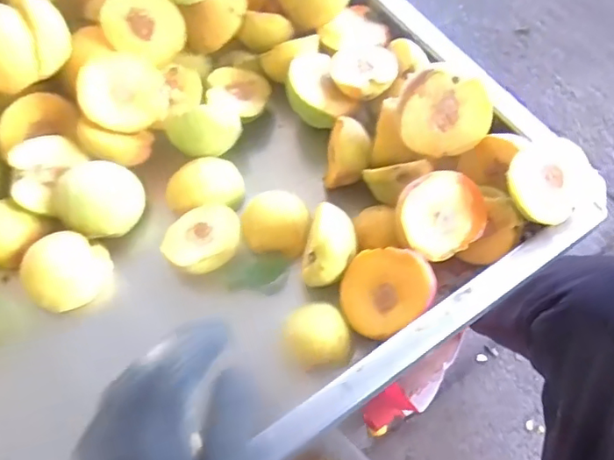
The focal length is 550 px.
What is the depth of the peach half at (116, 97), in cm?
45.4
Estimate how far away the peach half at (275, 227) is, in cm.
43.9
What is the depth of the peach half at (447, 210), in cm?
41.3
